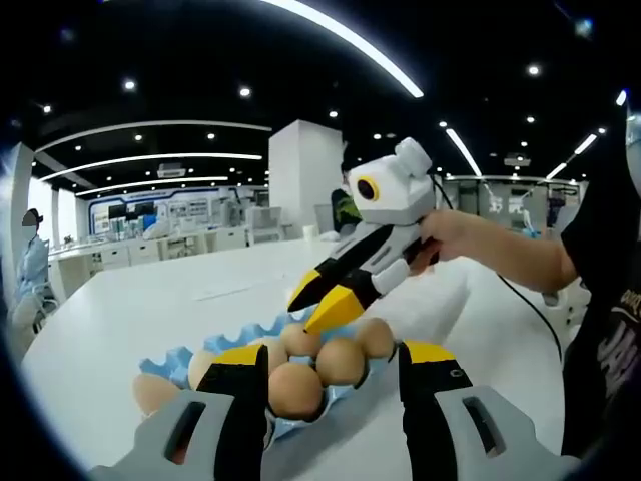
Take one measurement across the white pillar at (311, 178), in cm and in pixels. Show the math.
Physical size ≈ 138.2 cm
Opposite edges: (269, 178), (341, 178)
Apparent size = 341 - 269 = 72 px
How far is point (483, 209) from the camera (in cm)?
494.8
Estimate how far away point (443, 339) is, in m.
0.226
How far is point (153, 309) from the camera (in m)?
0.308
